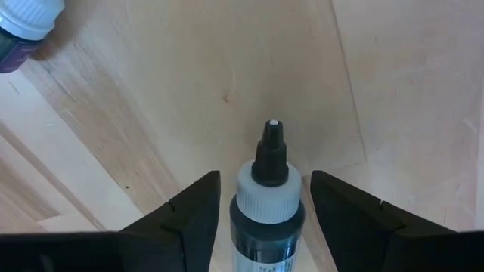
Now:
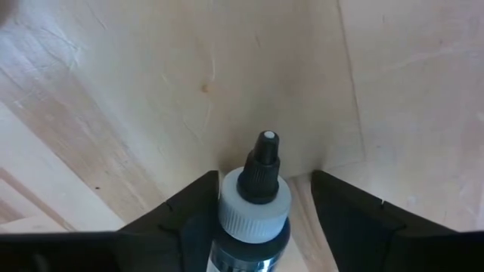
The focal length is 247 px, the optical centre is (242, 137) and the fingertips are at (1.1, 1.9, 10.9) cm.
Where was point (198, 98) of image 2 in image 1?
[220, 107]
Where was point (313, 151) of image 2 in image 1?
[318, 151]
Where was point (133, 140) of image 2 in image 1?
[162, 144]
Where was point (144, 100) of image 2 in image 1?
[174, 109]
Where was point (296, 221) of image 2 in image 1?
[307, 212]
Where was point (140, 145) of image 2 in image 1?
[168, 149]
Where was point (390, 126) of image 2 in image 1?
[386, 130]
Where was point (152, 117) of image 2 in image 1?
[180, 124]
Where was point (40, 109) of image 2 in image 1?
[85, 117]
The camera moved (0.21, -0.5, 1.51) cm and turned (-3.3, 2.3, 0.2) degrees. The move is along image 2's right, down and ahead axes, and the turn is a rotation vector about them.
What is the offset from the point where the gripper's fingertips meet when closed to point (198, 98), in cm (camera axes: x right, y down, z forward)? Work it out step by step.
Match in image 1: (220, 107)
Lens distortion: small, but there's too little parallax to triangulate reliably
Depth ~ 9.2 cm
Right of the camera = (x - centre x) * depth / focal length = (198 - 242) * 9.2 / 247 = -1.6 cm
Down from the camera = (y - centre y) * depth / focal length = (98 - 137) * 9.2 / 247 = -1.5 cm
Offset = (right, down, depth) - fingertips = (-1.6, -1.5, 9.2) - (1.1, 1.9, 10.9) = (-2.7, -3.4, -1.7) cm
Is that point where the fingertips would close? no
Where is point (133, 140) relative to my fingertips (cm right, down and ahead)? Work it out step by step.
Match in image 1: (162, 144)
Lens distortion: small
With the camera's turn undone = (162, 144) rotated by (3.3, -2.3, -0.2) degrees = (151, 130)
Disparity in x = 151 - 133 = 18 px
Pixels from centre = 151 - 242 = -91 px
Depth = (focal length * move right - pixels from centre * move ahead) / disparity = (247 * 0.21 - (-91) * 1.51) / 18 = (51.87 - (-137.41)) / 18 = 189.28 / 18 = 10.5 cm
Right of the camera = (x - centre x) * depth / focal length = (133 - 242) * 10.5 / 247 = -4.6 cm
Down from the camera = (y - centre y) * depth / focal length = (140 - 137) * 10.5 / 247 = 0.1 cm
Offset = (right, down, depth) - fingertips = (-4.6, 0.1, 10.5) - (1.1, 1.9, 10.9) = (-5.7, -1.8, -0.4) cm
Is that point where the fingertips would close? no
